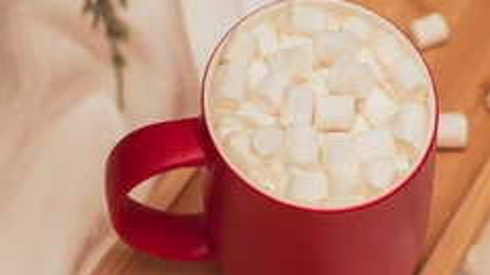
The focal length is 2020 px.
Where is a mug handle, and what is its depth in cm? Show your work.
Position in the image: (145, 166)
Opposite edges: (150, 125), (162, 257)
Size in the image = √((162 − 150)² + (257 − 125)²) = 133 px
Real size ≈ 4.9 cm
Distance from the camera = focal length × real size / size in the image = 2020 × 4.9 / 133 = 74.4 cm
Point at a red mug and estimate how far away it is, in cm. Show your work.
Position in the image: (276, 231)
Opposite edges: (105, 170), (415, 267)
Size in the image = √((415 − 105)² + (267 − 170)²) = 325 px
Real size ≈ 12.1 cm
Distance from the camera = focal length × real size / size in the image = 2020 × 12.1 / 325 = 75.2 cm
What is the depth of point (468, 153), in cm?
87.1
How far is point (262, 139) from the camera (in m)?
0.730
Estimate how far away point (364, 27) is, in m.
0.776
